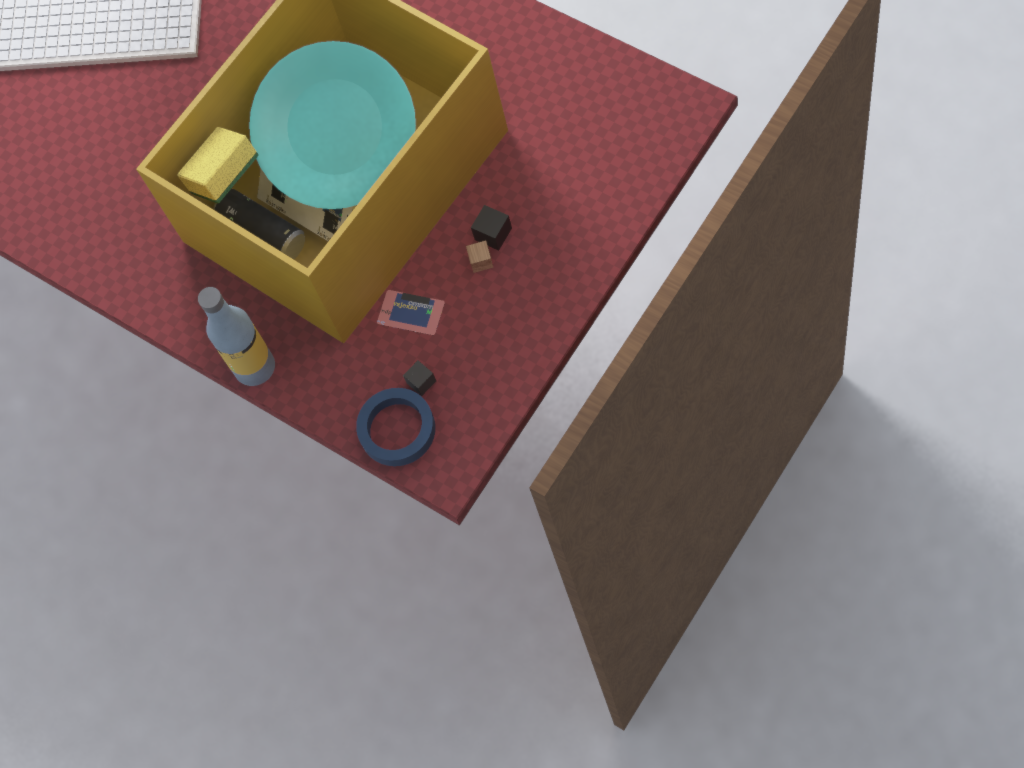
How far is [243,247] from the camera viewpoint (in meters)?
2.497

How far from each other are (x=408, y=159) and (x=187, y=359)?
44.4 centimetres

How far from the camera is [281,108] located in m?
2.574

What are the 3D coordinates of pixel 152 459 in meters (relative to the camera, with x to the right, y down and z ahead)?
(-0.676, 0.142, 3.498)

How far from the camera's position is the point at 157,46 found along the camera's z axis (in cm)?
281.8

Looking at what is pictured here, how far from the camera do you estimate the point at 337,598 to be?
3349mm

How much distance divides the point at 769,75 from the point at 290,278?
4.874 feet

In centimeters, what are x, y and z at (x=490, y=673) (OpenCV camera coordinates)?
(-3.8, 50.8, 326.2)

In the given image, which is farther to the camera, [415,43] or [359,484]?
[359,484]

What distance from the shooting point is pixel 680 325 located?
2193mm

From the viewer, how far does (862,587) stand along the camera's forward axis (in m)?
3.237

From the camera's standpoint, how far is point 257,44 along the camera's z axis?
2.578 meters

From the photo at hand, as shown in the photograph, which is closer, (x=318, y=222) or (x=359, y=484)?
(x=318, y=222)

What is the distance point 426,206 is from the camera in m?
2.603

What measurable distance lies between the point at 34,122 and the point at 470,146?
2.276 ft

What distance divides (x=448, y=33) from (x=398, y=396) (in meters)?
0.498

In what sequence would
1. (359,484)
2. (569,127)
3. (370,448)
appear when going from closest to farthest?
(370,448) < (569,127) < (359,484)
